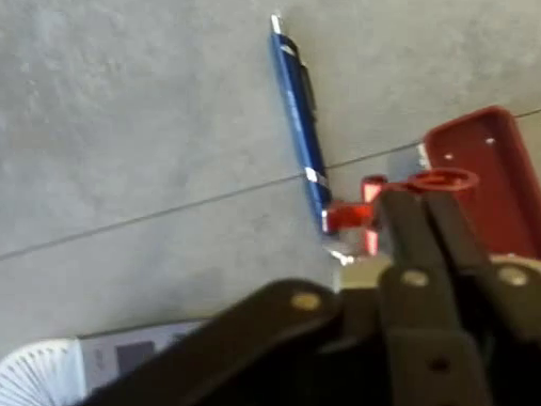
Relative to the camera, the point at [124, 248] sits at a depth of 48.0 cm.
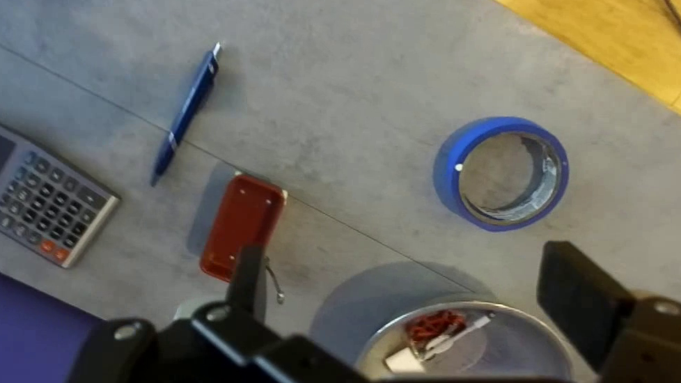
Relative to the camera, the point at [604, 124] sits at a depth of 45.6 cm.
